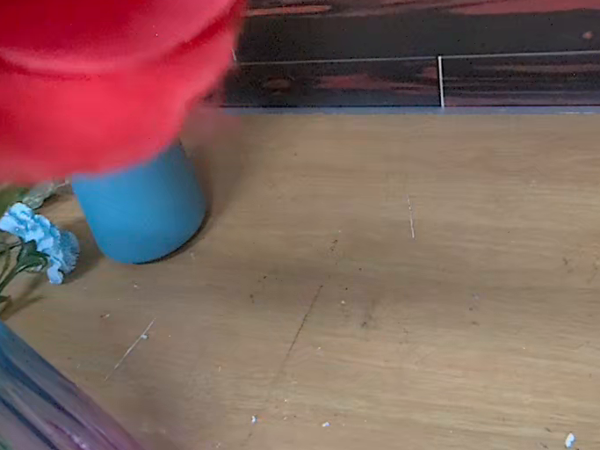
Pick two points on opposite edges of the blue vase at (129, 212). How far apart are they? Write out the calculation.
Physical size ≈ 9.5 cm
Edges: (89, 227), (200, 188)
Size in pixels = √((200 − 89)² + (227 − 188)²) = 118 px
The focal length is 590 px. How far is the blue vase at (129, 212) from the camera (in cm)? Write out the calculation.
Distance from the camera = focal length × physical size ÷ size in pixels = 590 × 9.5 ÷ 118 = 47.5 cm
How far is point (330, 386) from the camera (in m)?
0.378
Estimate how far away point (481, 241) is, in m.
0.445
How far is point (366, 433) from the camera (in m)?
0.349
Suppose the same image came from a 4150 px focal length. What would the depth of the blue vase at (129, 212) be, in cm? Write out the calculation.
Distance from the camera = focal length × physical size ÷ size in pixels = 4150 × 9.5 ÷ 118 = 334.1 cm
